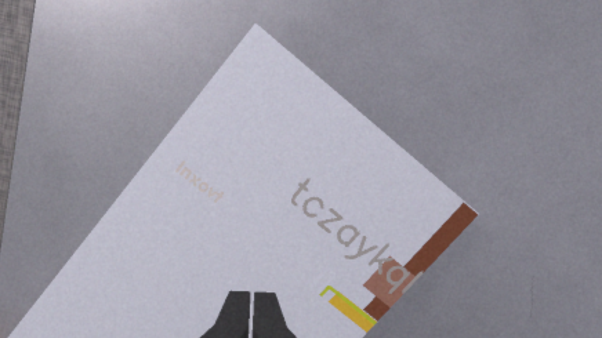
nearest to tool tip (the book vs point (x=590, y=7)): The book
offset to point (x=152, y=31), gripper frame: 5.0 centimeters to the left, then 9.1 centimeters up, then 12.5 centimeters forward
